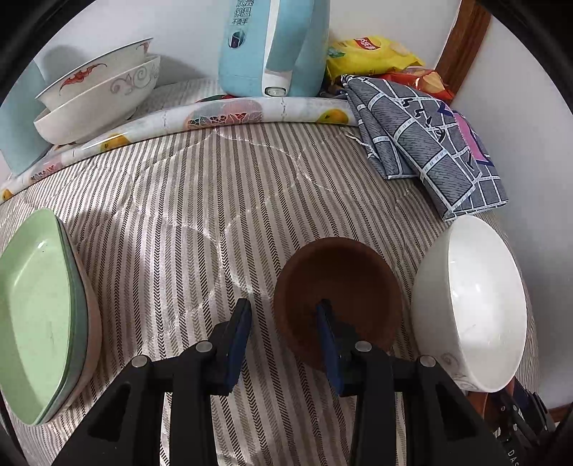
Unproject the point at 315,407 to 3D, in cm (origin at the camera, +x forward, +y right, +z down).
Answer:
(10.3, 1.9, 9.2)

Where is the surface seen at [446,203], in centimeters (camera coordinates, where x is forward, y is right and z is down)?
(15.1, 14.3, -4.0)

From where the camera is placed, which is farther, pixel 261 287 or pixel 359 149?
pixel 359 149

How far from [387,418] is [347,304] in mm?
83

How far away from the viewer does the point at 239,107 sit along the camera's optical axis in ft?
0.605

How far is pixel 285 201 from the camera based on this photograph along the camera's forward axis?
166 millimetres

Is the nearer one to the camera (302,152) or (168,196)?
(168,196)

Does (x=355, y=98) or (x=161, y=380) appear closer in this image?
(x=161, y=380)

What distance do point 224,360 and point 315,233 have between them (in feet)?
0.355

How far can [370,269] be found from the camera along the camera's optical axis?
0.120 meters

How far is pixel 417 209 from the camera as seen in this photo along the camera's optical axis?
18.7 cm

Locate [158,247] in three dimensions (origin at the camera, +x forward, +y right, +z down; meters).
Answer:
(0.134, -0.085, -0.001)

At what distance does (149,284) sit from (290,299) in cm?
9.0

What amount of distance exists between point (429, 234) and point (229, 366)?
19.7 centimetres

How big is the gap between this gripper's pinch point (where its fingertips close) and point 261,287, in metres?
0.017

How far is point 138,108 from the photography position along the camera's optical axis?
0.215 m

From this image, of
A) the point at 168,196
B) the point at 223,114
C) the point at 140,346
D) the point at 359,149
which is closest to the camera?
the point at 140,346

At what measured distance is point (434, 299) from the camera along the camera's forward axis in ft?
0.305

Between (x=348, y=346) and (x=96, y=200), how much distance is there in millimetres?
221

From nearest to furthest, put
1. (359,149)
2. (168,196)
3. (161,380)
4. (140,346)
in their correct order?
(161,380) → (140,346) → (168,196) → (359,149)

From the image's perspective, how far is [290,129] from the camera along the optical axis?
0.214 meters

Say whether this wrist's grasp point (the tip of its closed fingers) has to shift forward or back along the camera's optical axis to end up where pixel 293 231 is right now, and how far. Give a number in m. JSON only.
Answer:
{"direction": "forward", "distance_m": 0.024}

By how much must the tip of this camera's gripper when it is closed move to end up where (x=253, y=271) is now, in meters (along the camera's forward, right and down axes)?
(0.006, -0.019, -0.021)

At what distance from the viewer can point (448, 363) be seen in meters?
0.078

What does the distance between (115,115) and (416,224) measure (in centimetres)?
33.6

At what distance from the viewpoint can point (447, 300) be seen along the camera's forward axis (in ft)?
0.268

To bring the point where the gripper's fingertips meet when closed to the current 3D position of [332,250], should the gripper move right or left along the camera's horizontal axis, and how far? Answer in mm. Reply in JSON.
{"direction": "right", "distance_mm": 27}
